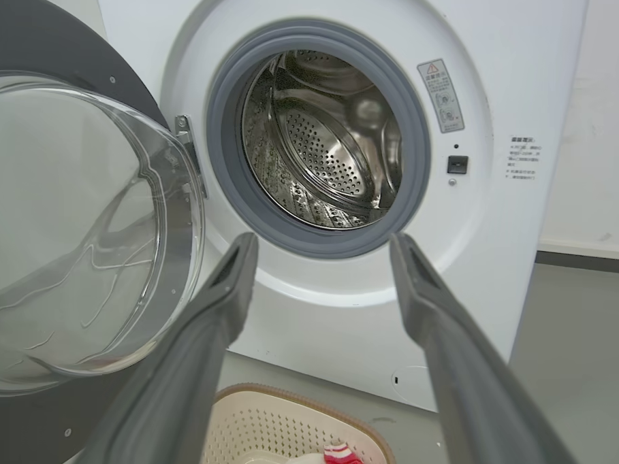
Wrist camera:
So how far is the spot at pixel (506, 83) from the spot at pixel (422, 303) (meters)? Best guess: 0.335 m.
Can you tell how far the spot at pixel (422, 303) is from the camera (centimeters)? Roughly 8.5 cm from the viewpoint.
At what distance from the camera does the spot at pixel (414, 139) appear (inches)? About 15.8 in.
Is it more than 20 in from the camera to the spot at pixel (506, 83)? no
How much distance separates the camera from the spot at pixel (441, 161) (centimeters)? That's 40.5 cm.
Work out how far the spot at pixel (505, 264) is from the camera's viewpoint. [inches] Around 16.3 in.
